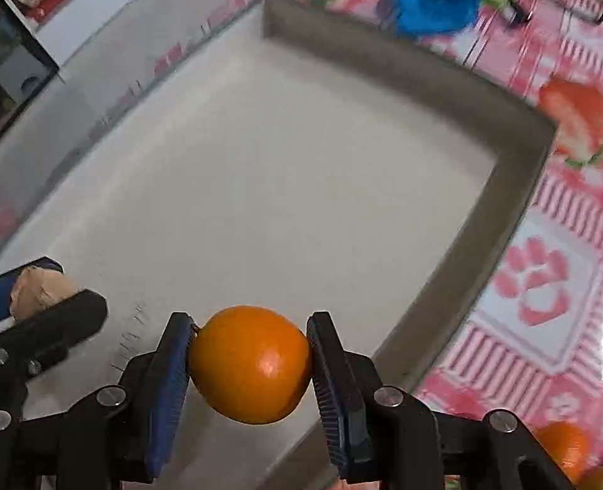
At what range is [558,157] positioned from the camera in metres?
0.188

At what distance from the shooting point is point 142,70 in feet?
3.652

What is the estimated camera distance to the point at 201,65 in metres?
0.225

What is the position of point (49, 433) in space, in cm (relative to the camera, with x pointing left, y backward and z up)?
(5.3, -6.5, -4.3)

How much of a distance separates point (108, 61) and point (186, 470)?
4.669 ft

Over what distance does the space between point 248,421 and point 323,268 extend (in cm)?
9.2

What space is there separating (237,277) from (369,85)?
0.138 m

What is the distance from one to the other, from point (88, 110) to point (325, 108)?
1182mm

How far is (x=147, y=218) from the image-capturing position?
0.208 meters

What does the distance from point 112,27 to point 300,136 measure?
4.848 feet

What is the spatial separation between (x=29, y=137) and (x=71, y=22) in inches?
18.20

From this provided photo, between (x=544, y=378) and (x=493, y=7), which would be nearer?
(x=544, y=378)

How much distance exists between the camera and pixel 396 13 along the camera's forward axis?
24.0cm

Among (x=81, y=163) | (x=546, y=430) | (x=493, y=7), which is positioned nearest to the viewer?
(x=546, y=430)

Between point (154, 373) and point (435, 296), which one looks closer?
point (154, 373)

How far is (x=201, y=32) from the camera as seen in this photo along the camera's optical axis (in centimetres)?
23.3

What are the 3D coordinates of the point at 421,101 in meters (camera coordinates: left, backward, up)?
(-0.073, -0.211, 0.083)

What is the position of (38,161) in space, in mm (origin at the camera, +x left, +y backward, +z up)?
(862, -1047, 273)

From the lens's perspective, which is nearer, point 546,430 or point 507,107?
point 546,430

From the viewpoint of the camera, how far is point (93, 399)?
73 mm

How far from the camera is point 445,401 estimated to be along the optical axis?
155 mm

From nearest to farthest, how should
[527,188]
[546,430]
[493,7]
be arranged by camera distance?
[546,430]
[527,188]
[493,7]

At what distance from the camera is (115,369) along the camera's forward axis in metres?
0.175
